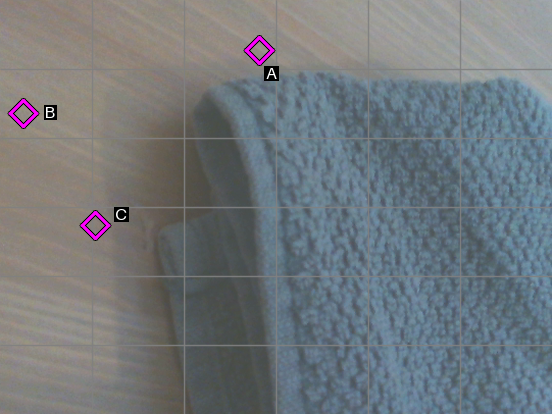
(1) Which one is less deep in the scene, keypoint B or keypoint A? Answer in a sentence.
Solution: When keypoint B and keypoint A are compared by distance to the camera, the closer is keypoint B.
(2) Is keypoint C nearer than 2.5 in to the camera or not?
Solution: No
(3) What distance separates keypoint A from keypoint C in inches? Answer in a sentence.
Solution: The 3D distance between keypoint A and keypoint C comes to 2.5 in.
